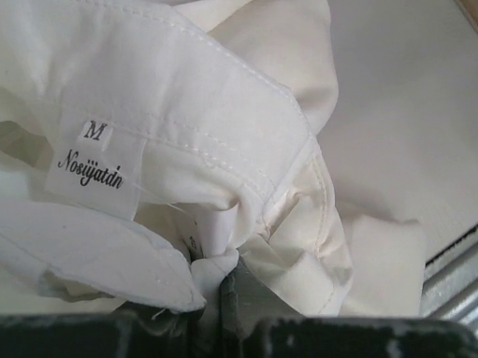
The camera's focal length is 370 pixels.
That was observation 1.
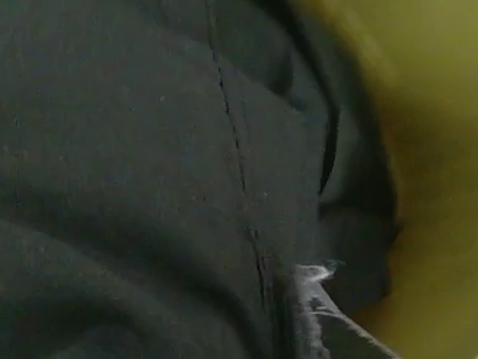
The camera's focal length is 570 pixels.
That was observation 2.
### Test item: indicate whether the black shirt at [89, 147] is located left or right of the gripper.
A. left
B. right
A

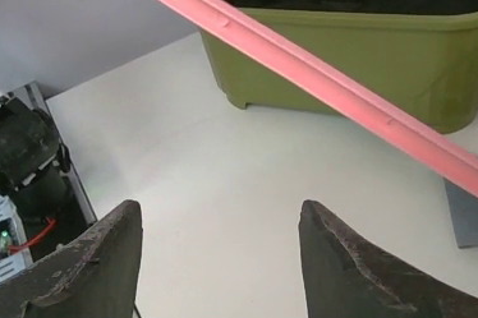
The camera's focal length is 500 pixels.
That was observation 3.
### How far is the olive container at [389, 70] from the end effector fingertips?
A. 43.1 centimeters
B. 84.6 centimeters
A

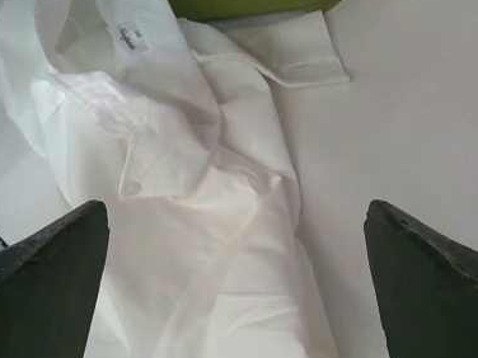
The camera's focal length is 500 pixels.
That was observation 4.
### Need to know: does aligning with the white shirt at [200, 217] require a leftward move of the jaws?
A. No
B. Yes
B

